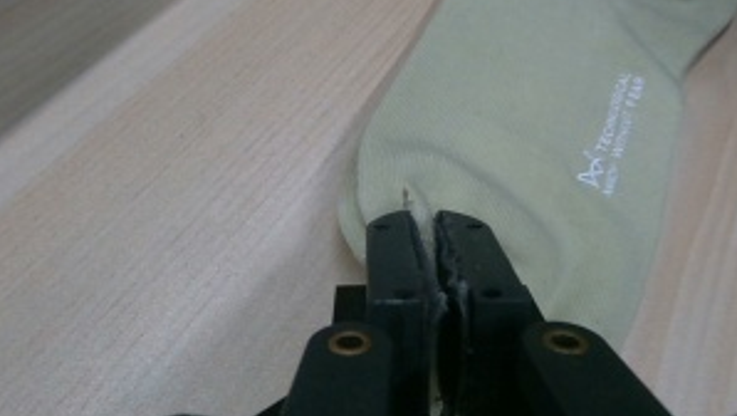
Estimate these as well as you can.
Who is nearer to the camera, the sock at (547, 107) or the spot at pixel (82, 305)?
I'd say the spot at pixel (82, 305).
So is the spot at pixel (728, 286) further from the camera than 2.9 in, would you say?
Yep.
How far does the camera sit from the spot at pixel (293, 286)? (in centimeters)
The spot at pixel (293, 286) sits about 11.9 cm away.
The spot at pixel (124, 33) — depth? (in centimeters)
Estimated at 14.4 cm.
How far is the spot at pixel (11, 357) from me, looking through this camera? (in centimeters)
Close to 10.3 cm.
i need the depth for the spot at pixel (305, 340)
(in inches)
Estimated at 4.5 in.
